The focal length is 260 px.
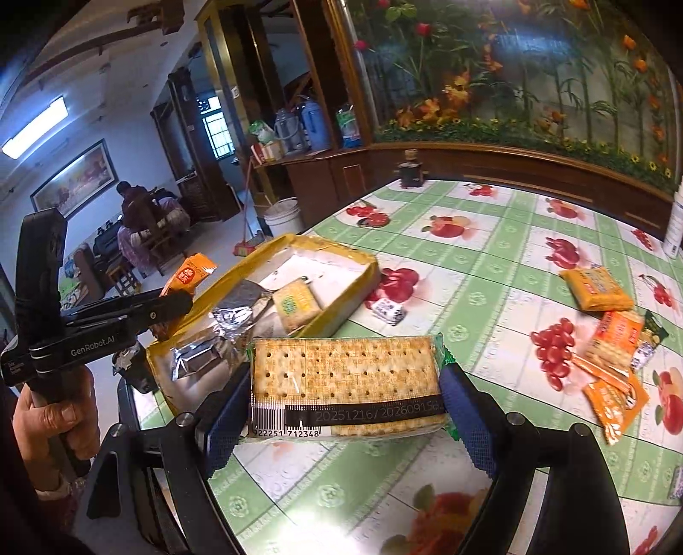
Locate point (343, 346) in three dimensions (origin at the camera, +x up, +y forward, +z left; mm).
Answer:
(-23, 116, 2)

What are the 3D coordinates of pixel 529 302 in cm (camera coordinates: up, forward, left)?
(-0.9, 24.8, -20.7)

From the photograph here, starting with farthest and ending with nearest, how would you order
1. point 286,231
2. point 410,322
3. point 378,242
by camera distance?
1. point 286,231
2. point 378,242
3. point 410,322

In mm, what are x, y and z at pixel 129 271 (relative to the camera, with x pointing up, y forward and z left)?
(284, 2456, 2763)

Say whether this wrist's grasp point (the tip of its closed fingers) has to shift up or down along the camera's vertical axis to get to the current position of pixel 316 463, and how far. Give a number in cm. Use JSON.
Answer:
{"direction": "down", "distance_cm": 10.0}

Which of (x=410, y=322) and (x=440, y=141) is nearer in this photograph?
(x=410, y=322)

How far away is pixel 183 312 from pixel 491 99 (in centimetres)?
133.6

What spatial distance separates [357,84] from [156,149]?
439.8 centimetres

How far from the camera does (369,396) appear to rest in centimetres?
10.2

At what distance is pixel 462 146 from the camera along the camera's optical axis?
991mm

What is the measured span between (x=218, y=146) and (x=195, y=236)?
2267 millimetres

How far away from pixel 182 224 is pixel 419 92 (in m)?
2.992

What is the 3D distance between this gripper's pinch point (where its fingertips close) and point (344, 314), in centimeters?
16.2

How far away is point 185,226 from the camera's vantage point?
2.819m

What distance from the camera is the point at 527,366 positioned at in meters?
0.195

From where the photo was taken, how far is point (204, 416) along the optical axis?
0.229 feet

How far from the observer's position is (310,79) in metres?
1.425

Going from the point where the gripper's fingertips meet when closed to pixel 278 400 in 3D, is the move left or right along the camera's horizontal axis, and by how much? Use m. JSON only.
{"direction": "left", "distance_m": 0.029}

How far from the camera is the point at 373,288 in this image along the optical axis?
325mm

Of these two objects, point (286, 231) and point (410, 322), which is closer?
point (410, 322)

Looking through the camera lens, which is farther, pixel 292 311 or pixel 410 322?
pixel 292 311

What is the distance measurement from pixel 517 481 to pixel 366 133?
156.6cm

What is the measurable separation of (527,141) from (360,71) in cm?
94.3

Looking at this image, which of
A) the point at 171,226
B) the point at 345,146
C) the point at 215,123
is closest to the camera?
the point at 345,146

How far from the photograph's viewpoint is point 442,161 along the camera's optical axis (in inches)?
44.08

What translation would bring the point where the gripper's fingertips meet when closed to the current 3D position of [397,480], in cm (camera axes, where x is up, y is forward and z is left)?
(-10.1, 2.7, -3.5)

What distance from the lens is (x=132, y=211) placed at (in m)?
2.042
